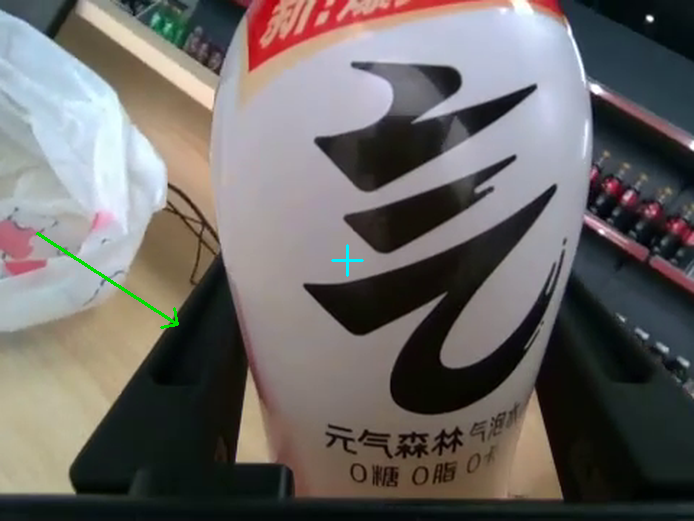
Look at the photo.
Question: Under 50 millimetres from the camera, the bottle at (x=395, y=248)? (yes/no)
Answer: no

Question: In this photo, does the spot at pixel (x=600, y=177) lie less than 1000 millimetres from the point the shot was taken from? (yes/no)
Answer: no

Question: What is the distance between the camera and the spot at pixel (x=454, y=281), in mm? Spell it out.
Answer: seventy-two millimetres

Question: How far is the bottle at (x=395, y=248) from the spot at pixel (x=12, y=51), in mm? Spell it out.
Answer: four hundred two millimetres

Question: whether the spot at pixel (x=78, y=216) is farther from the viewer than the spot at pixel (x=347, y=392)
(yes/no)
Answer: yes

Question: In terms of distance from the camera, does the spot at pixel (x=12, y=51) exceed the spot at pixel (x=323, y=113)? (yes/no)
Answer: yes

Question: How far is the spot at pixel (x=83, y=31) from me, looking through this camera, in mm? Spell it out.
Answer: six hundred twenty-two millimetres

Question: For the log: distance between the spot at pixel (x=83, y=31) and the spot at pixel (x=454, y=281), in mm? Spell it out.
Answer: seven hundred twenty-nine millimetres

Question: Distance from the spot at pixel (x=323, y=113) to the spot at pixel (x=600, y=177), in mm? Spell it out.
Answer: one thousand eight hundred eighty-seven millimetres

